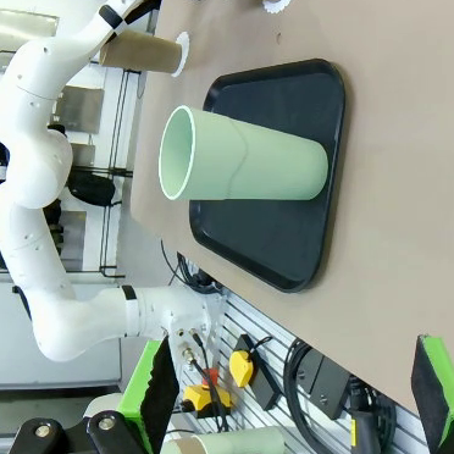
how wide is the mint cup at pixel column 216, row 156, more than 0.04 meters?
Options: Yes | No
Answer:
Yes
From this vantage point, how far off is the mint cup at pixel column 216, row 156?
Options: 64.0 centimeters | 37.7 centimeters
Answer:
37.7 centimeters
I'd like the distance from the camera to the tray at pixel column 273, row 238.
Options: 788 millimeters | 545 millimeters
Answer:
545 millimeters
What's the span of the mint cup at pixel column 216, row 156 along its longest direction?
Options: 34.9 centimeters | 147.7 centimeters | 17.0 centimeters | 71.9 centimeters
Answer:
17.0 centimeters
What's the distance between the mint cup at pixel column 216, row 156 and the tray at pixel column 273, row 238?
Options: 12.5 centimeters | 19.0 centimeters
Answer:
19.0 centimeters
